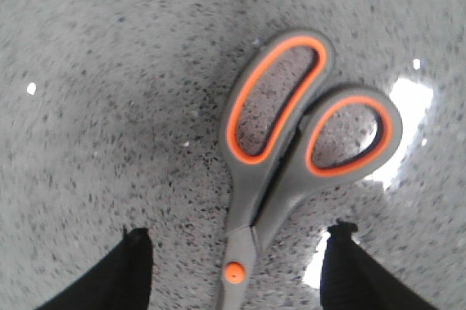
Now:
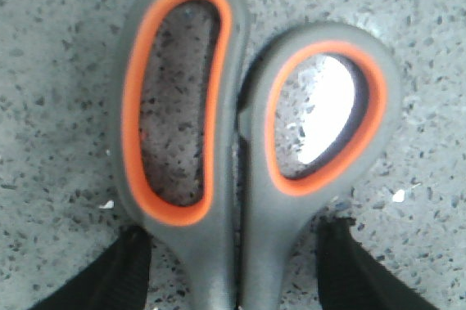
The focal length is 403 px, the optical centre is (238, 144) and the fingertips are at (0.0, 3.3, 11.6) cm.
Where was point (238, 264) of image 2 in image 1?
[261, 200]
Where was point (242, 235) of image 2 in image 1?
[273, 182]
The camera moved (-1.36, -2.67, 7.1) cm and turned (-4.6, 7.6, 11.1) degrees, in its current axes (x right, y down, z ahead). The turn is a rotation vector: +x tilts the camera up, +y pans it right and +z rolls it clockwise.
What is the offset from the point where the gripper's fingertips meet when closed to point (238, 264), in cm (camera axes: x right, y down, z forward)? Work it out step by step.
In image 1: (261, 200)
Lens distortion: small
Without the rotation = (261, 200) rotated by (4.6, -7.6, -11.1) degrees = (215, 167)
Shift in y = 167 - 264 = -97 px
Pixels from centre = 167 - 144 = 23 px
Depth = (focal length * move down - pixels from centre * move ahead) / shift = (403 * (-2.67) - 23 * 7.1) / (-97) = (-1076.01 - 163.3) / (-97) = -1239.31 / (-97) = 12.8 cm
Right of the camera = (x - centre x) * depth / focal length = (238 - 238) * 12.8 / 403 = 0.0 cm
Down from the camera = (y - centre y) * depth / focal length = (264 - 144) * 12.8 / 403 = 3.8 cm
Offset = (right, down, depth) - fingertips = (0.0, 3.8, 12.8) - (0.0, 3.3, 11.6) = (0.0, 0.5, 1.2) cm
Is that point where the fingertips would close? maybe
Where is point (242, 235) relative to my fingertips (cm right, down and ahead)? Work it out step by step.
In image 1: (273, 182)
Lens distortion: small
Without the rotation = (273, 182) rotated by (4.6, -7.6, -11.1) degrees = (223, 147)
Shift in y = 147 - 235 = -88 px
Pixels from centre = 147 - 144 = 3 px
Depth = (focal length * move down - pixels from centre * move ahead) / shift = (403 * (-2.67) - 3 * 7.1) / (-88) = (-1076.01 - 21.3) / (-88) = -1097.31 / (-88) = 12.5 cm
Right of the camera = (x - centre x) * depth / focal length = (242 - 238) * 12.5 / 403 = 0.1 cm
Down from the camera = (y - centre y) * depth / focal length = (235 - 144) * 12.5 / 403 = 2.8 cm
Offset = (right, down, depth) - fingertips = (0.1, 2.8, 12.5) - (0.0, 3.3, 11.6) = (0.1, -0.5, 0.9) cm
Is that point where the fingertips would close? maybe
